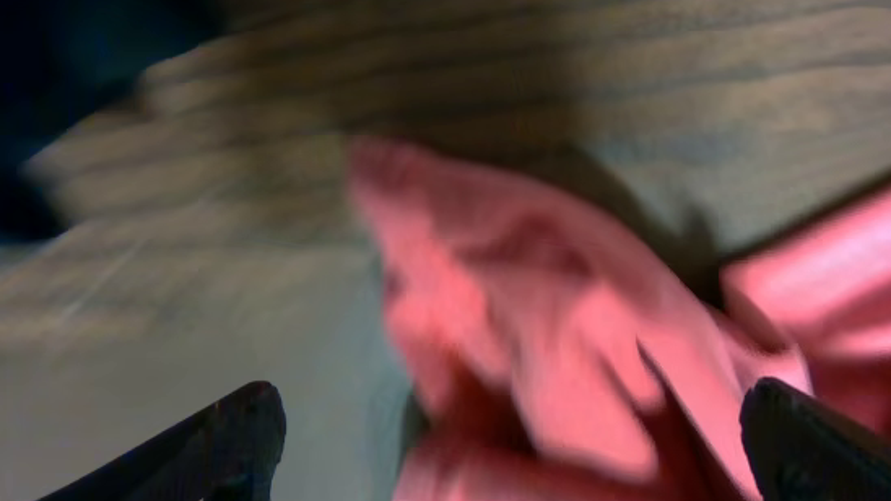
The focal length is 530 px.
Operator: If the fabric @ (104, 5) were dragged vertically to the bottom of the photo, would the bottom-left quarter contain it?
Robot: yes
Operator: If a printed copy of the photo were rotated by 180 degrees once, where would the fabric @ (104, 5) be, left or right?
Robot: right
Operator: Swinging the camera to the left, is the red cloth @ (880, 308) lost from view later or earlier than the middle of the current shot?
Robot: earlier
